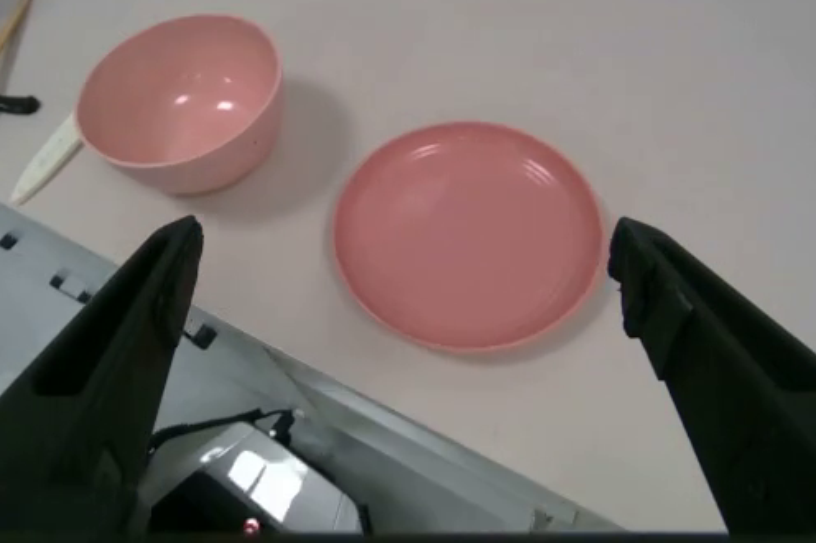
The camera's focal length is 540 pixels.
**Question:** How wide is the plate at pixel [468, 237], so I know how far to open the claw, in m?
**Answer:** Approx. 0.166 m

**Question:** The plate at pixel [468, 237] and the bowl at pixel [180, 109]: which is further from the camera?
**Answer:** The bowl

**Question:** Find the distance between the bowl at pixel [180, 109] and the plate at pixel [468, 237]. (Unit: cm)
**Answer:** Approx. 24.8 cm

